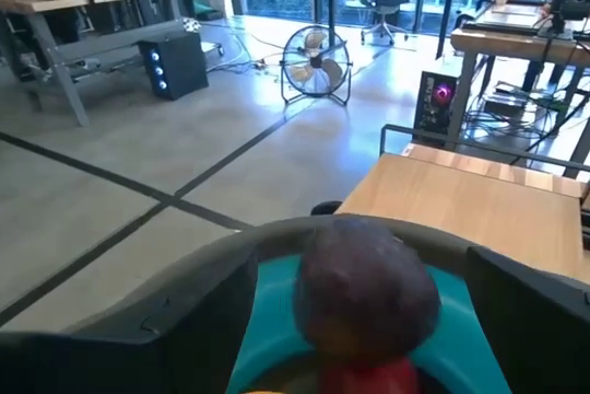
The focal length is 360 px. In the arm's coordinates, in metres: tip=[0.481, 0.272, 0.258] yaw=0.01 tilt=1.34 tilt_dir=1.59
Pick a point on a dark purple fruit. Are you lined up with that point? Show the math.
Dark purple fruit: pixel (361, 326)
Going straight down, the gripper lands at: (366, 321)
Offset right in the picture ≈ -0.002 m
Offset up in the picture ≈ 0.000 m
Picture right, in the arm's axes = (cos(yaw), sin(yaw)) = (cos(0.01), sin(0.01)) = (1.000, 0.010)
Picture up, in the arm's axes = (-sin(yaw), cos(yaw)) = (-0.010, 1.000)
Move = offset right × picture right + offset up × picture up = -0.002 × (1.000, 0.010) + 0.000 × (-0.010, 1.000) = (-0.002, 0.000) m
Target = tip + move = (0.481, 0.272) + (-0.002, 0.000) = (0.479, 0.272) m
Length of the move = √((-0.002)² + 0.000²) = 0.002 m
Lined up (within 0.02 m)? 0.002 < 0.02, so yes
